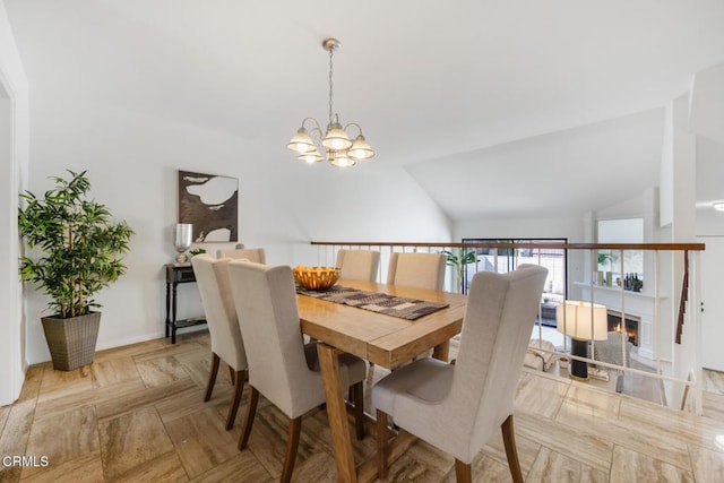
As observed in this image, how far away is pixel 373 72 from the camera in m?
2.40

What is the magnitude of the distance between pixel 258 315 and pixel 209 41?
72.3 inches

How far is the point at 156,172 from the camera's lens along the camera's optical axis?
3141 millimetres

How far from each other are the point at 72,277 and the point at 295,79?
2333mm

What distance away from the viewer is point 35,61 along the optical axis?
219 centimetres

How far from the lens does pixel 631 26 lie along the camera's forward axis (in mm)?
1888

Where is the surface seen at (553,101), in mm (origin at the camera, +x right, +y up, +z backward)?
(1802, 1318, -2898)

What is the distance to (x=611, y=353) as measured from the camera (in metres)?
4.08

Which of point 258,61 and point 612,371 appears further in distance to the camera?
point 612,371

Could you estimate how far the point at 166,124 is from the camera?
3.20 m

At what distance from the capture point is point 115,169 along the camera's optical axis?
115 inches

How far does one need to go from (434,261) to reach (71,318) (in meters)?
2.82

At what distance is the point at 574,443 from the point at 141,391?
2641 millimetres

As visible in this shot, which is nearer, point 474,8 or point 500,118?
point 474,8

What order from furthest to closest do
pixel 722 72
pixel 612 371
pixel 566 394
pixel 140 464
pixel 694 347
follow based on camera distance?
1. pixel 612 371
2. pixel 722 72
3. pixel 566 394
4. pixel 694 347
5. pixel 140 464

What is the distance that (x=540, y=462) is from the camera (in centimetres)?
145

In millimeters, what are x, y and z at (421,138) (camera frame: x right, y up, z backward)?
(771, 1337, -4004)

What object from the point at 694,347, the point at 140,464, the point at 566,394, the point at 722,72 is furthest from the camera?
the point at 722,72

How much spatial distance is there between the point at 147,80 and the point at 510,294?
302cm

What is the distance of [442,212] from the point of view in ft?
23.7

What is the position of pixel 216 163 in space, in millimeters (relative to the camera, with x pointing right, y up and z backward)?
(-1676, 900, -3555)

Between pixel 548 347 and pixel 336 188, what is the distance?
3914 millimetres

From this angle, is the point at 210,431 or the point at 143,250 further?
the point at 143,250
